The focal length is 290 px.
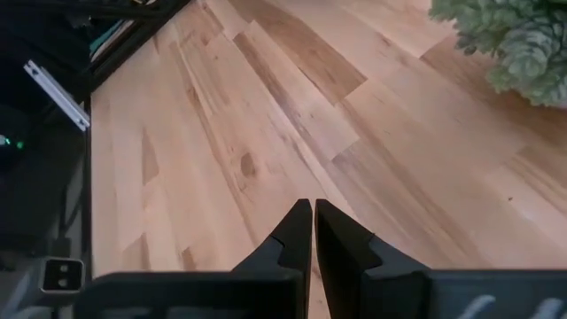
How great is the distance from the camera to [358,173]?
0.248 meters

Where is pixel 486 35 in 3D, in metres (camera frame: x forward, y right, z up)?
(0.163, 0.113, 0.072)

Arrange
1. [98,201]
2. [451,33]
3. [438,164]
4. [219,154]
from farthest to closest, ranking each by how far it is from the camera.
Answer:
[98,201], [219,154], [451,33], [438,164]

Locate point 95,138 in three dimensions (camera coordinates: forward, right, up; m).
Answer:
(0.521, -0.352, 0.042)

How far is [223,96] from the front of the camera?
0.387 m

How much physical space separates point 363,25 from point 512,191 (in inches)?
8.76

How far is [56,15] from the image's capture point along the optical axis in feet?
1.714

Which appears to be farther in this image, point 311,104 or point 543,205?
point 311,104

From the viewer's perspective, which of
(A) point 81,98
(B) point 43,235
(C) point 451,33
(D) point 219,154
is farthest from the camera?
(B) point 43,235

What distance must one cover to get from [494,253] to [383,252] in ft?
0.541

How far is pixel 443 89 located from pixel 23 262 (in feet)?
9.945

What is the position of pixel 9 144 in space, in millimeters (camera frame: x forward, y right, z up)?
(647, -633, 38)

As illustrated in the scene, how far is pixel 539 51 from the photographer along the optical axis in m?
0.127

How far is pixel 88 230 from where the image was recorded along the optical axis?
402mm

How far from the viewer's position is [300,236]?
0.075 metres

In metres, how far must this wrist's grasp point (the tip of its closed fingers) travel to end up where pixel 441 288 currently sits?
0.074

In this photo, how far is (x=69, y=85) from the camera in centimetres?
59.3

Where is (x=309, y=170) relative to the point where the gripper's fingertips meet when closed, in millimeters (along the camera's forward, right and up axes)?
(163, 10, 10)

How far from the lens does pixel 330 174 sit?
0.853 feet

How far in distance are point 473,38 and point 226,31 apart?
1.229ft

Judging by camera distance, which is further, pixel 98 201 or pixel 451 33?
pixel 98 201

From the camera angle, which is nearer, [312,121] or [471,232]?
[471,232]

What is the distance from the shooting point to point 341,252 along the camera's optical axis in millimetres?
71

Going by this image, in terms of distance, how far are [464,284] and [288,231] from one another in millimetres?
47

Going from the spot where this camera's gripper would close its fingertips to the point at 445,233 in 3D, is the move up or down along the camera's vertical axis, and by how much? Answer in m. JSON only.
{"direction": "down", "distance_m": 0.032}

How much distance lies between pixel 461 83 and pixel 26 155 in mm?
871

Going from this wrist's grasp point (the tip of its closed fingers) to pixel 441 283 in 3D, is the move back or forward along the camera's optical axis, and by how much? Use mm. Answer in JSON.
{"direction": "back", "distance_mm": 74}
